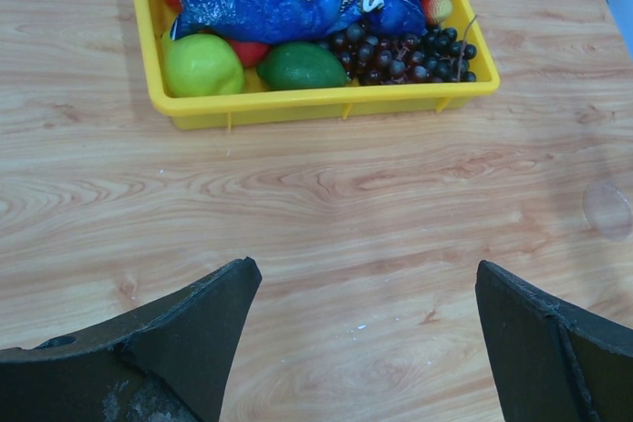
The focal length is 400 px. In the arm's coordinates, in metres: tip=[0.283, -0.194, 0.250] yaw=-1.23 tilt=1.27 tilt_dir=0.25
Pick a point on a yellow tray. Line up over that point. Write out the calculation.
Yellow tray: pixel (260, 105)
Spot straight below the gripper: (286, 330)
Offset right in the image ≈ -0.048 m
Offset up in the image ≈ 0.191 m
Image right, in the arm's axes = (cos(yaw), sin(yaw)) = (cos(-1.23), sin(-1.23)) = (0.334, -0.942)
Image up, in the arm's axes = (-sin(yaw), cos(yaw)) = (0.942, 0.334)
Move = offset right × image right + offset up × image up = -0.048 × (0.334, -0.942) + 0.191 × (0.942, 0.334) = (0.164, 0.109) m
Goal = tip + move = (0.283, -0.194) + (0.164, 0.109) = (0.447, -0.085) m
Length of the move = √(0.164² + 0.109²) = 0.197 m
Lined up before the move (within 0.02 m)? 0.197 ≥ 0.02, so no
